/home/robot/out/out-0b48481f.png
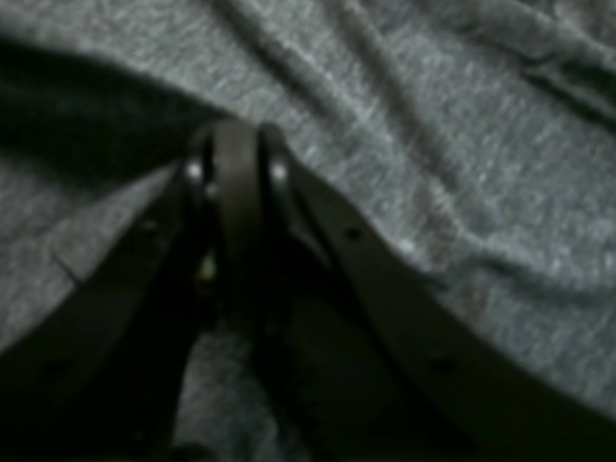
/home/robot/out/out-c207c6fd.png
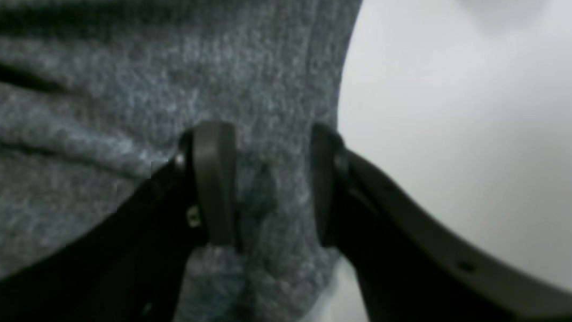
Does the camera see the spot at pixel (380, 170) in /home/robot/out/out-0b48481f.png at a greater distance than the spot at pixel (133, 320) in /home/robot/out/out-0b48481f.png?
yes
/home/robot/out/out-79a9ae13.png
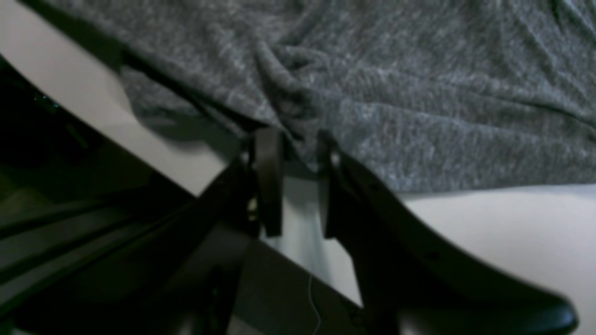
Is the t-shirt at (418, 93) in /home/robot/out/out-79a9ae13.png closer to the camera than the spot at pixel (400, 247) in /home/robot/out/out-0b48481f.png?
yes
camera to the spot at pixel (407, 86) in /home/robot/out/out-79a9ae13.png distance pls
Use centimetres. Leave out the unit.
13.3
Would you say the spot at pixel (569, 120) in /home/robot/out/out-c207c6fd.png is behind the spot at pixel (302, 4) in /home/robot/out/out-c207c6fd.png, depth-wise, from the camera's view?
yes
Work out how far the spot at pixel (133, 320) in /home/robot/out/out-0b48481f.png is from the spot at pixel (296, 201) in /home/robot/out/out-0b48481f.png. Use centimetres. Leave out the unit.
4.1
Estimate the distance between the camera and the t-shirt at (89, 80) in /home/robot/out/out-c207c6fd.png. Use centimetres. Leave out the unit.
10.0
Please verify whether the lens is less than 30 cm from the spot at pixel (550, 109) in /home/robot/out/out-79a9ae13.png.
yes
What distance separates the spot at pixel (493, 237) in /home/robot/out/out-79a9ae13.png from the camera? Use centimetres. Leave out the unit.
15.4
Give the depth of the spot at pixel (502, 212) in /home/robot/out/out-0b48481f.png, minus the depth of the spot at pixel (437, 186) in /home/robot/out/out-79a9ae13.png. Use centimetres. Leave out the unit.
7.2
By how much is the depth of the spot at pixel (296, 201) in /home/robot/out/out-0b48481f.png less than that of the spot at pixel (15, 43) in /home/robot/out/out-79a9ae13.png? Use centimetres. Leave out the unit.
2.9
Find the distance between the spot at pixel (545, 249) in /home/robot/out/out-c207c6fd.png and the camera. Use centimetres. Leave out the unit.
17.1
